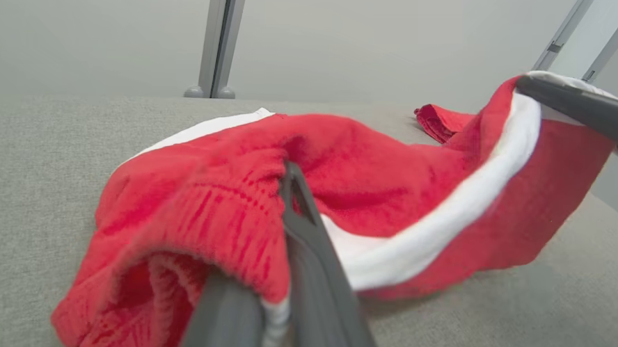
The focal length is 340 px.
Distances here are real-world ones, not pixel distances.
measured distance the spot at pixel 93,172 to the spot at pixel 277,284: 9.3 in
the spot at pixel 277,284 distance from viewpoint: 2.6 in
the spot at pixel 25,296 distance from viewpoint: 6.5 in
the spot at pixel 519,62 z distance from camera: 44.8 in
